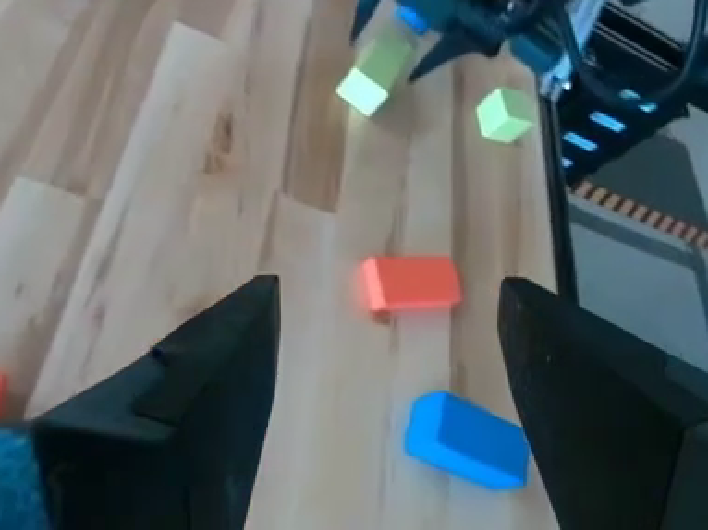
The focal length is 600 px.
If a printer prints this photo starting from its bottom edge, which of the blue block @ [464, 436] or the red bar @ [411, 283] gets printed first? Format: JSON
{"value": "the blue block"}

Which of the red bar @ [411, 283] or the blue block @ [464, 436] leaves more empty space between itself and the bottom of the image? Format: JSON
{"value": "the red bar"}

